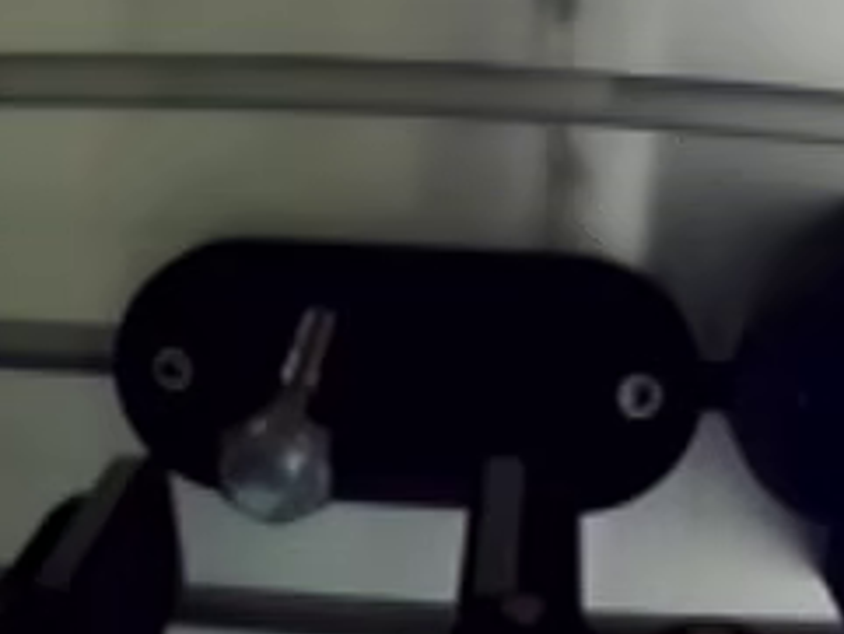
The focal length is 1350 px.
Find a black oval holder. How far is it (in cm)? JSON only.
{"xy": [513, 355], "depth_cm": 22.9}
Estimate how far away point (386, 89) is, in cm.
23.5
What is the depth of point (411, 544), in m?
0.249
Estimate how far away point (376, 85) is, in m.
0.235
